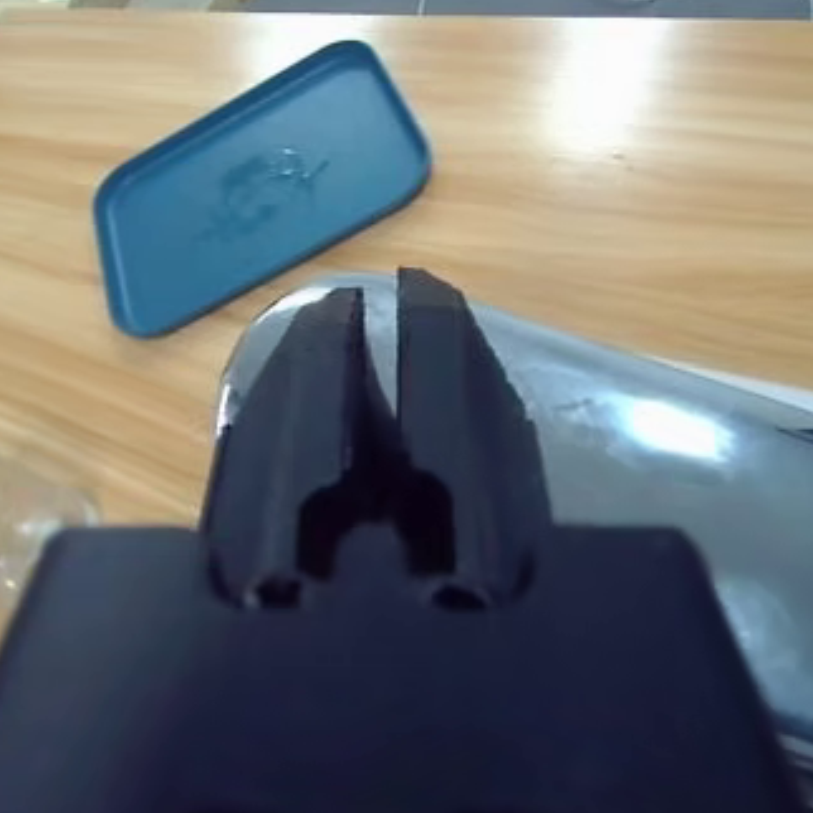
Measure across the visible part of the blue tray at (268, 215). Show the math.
Physical size ≈ 24.0 cm
Edges: (101, 277), (406, 103)
Size in the image = sqrt((406 - 101)^2 + (277 - 103)^2) = 351 px
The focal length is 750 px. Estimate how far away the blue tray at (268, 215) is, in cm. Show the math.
Distance from the camera = focal length * physical size / size in the image = 750 * 24.0 / 351 = 51.3 cm
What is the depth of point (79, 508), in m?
0.444
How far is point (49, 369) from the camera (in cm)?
50.7
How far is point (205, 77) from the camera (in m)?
0.599
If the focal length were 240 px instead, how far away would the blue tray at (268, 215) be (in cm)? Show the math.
Distance from the camera = focal length * physical size / size in the image = 240 * 24.0 / 351 = 16.4 cm
